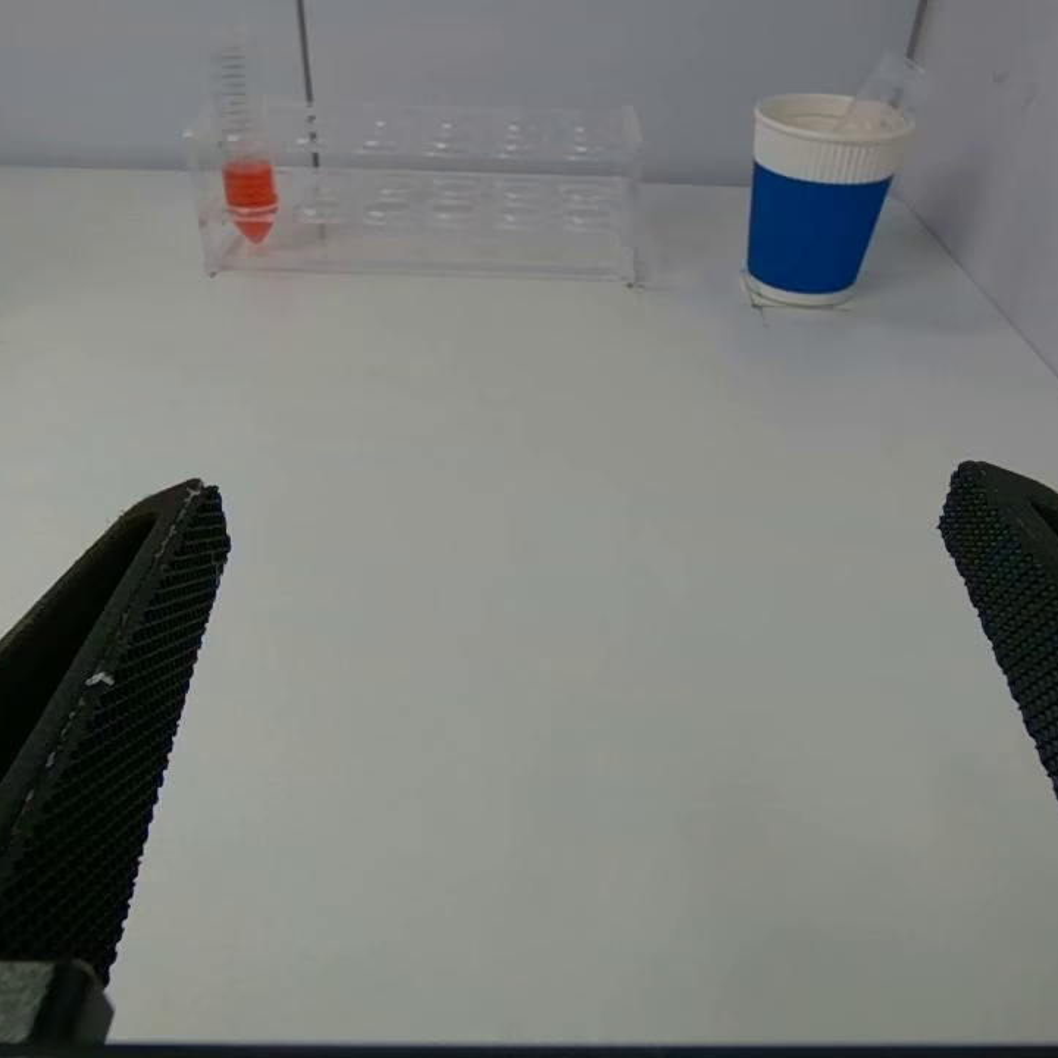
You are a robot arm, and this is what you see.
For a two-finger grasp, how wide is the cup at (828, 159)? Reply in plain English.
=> 0.063 metres, roughly.
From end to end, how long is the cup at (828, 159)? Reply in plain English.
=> Roughly 0.109 metres.
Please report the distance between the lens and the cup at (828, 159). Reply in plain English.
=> It's about 0.451 metres away.
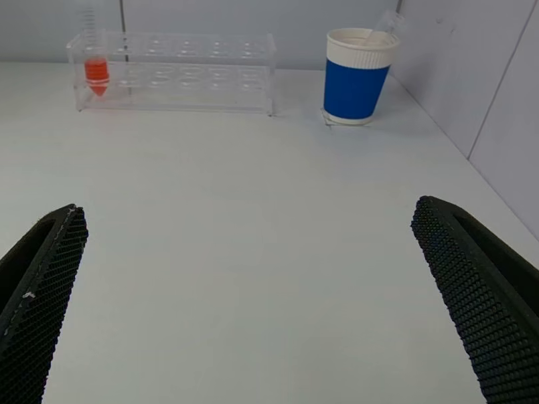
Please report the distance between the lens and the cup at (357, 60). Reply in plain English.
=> It's about 0.453 metres away.
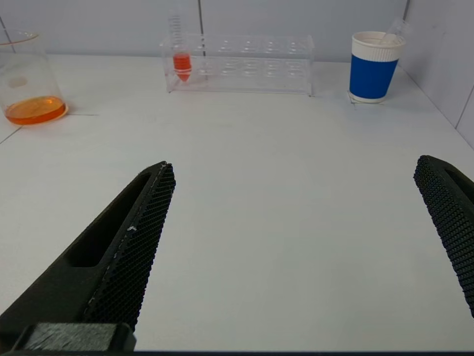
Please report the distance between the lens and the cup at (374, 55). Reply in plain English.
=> It's about 0.452 metres away.
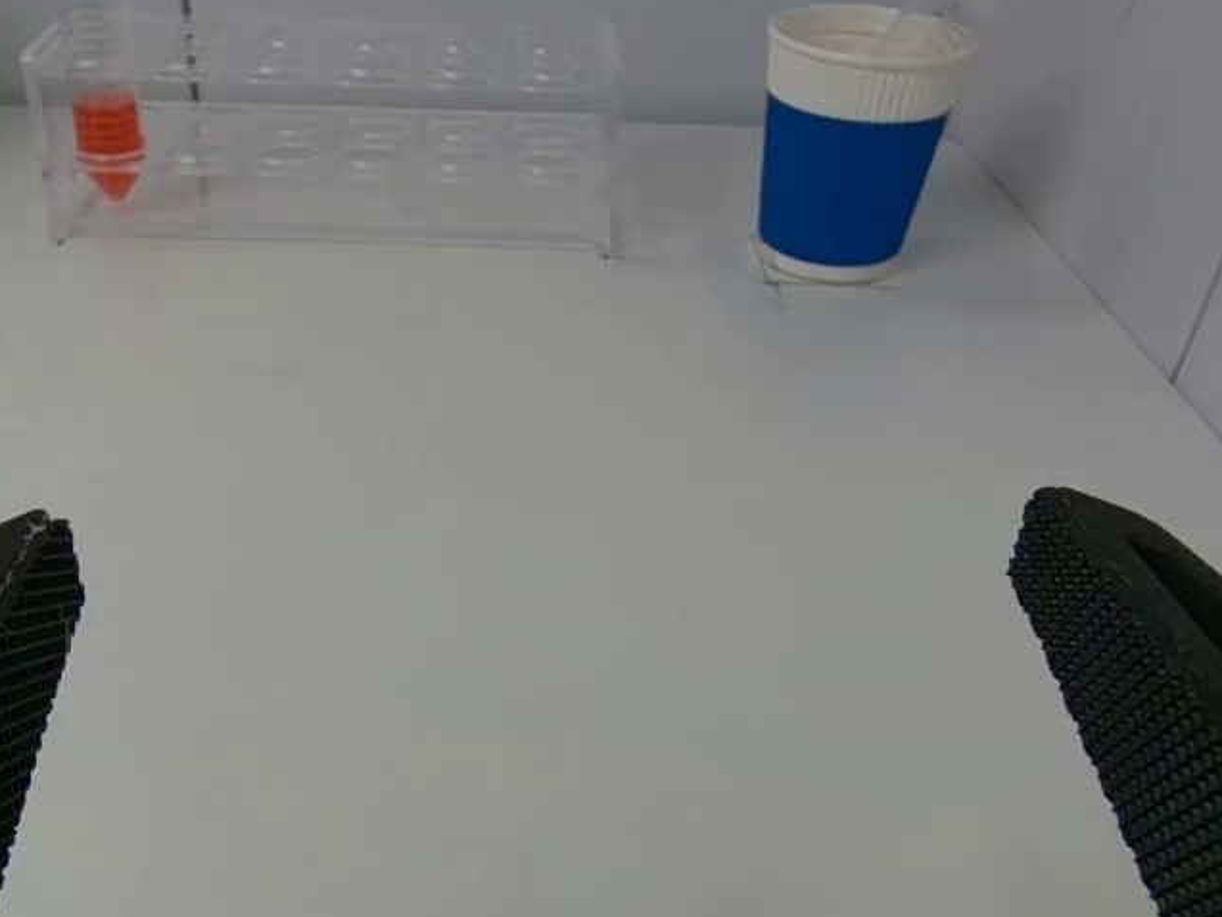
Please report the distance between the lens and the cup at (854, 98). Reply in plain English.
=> It's about 0.453 metres away.
